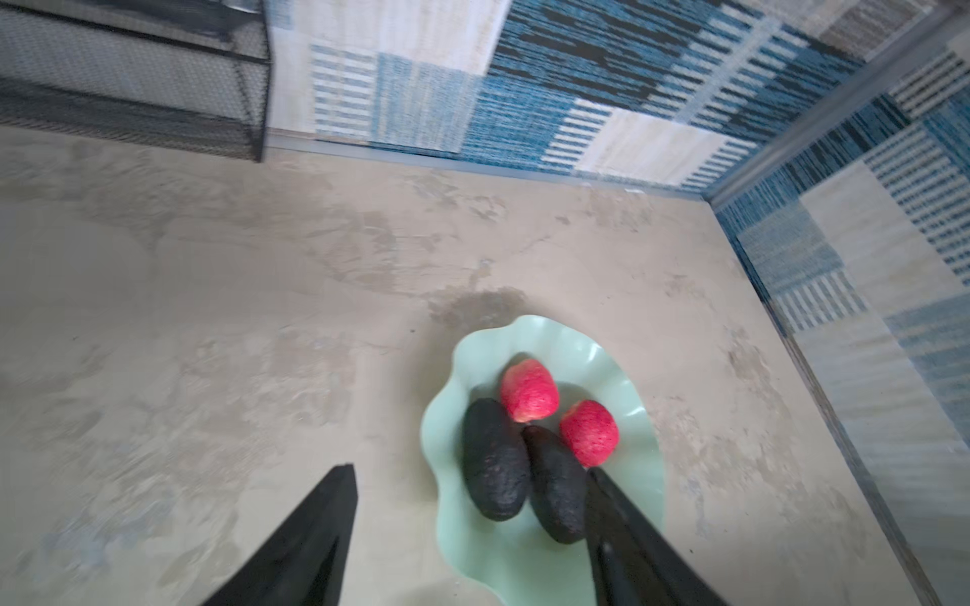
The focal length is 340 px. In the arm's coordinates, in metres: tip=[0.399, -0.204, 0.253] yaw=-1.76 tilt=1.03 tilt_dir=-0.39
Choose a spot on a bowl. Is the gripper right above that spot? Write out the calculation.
Bowl: at (525, 336)
Going straight down, the gripper lands at: (376, 504)
Gap right in the picture ≈ 0.124 m
Gap up in the picture ≈ 0.137 m
Picture right, in the arm's axes = (cos(yaw), sin(yaw)) = (cos(-1.76), sin(-1.76)) = (-0.188, -0.982)
Picture up, in the arm's axes = (-sin(yaw), cos(yaw)) = (0.982, -0.188)
Move = gap right · picture right + gap up · picture up = 0.124 · (-0.188, -0.982) + 0.137 · (0.982, -0.188) = (0.111, -0.148) m
Target = tip + move = (0.399, -0.204) + (0.111, -0.148) = (0.510, -0.352) m
Distance to move = √(0.111² + (-0.148)²) = 0.185 m
Lined up (within 0.02 m)? 0.185 ≥ 0.02, so no
